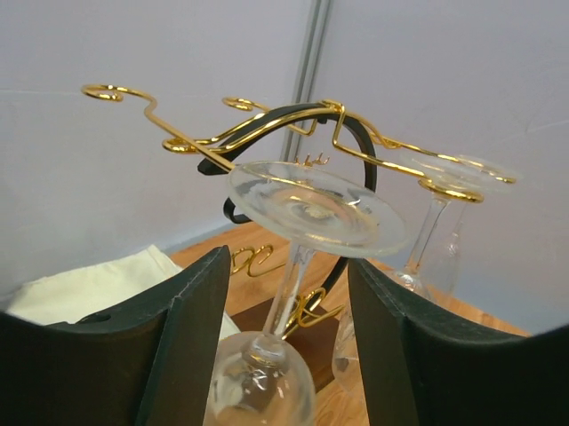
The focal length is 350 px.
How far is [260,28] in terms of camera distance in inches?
22.24

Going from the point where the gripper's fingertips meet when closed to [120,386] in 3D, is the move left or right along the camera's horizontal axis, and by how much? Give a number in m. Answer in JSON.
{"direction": "left", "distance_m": 0.029}

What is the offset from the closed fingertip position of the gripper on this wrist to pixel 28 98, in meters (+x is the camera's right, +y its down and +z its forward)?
(-0.264, -0.138, 0.197)

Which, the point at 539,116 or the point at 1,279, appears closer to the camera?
the point at 1,279

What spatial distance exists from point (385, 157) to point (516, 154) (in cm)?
21.5

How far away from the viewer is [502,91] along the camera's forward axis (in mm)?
544

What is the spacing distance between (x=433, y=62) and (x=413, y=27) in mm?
71

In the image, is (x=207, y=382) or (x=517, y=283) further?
(x=517, y=283)

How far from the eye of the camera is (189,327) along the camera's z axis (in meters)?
0.093

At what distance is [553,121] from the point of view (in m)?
0.519

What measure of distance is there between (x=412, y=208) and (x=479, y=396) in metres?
0.648

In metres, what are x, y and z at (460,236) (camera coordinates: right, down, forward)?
(0.311, 0.037, 0.629)

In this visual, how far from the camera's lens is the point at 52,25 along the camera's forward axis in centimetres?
33.8

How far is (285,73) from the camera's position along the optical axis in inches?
26.19

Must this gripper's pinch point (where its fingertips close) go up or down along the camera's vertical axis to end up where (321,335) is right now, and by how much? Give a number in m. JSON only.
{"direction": "down", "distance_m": 0.134}

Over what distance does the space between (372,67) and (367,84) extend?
0.100 ft

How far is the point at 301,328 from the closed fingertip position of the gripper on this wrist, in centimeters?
32.8

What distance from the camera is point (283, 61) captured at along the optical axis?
0.646m

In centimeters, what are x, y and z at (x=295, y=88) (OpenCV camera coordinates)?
(1.1, -26.3, 71.3)

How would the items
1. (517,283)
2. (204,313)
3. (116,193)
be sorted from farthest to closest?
(517,283) > (116,193) > (204,313)

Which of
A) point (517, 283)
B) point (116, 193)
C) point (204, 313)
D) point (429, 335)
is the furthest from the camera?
point (517, 283)

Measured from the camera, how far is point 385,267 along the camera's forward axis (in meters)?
0.650

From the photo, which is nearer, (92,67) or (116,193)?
(92,67)

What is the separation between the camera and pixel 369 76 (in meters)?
0.651

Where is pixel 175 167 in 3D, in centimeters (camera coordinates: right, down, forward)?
(-17.8, -7.6, 54.0)

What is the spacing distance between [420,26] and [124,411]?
2.237 feet

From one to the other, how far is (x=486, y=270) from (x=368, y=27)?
1.611 feet
